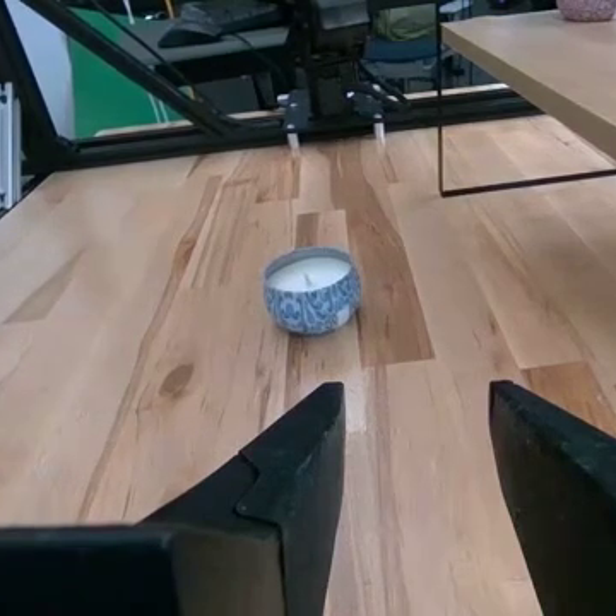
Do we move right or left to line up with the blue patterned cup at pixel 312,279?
Easy: left.
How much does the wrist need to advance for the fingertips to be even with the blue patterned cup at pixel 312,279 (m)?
Close to 0.247 meters.
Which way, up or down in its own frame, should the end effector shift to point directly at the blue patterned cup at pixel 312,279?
Shift down.
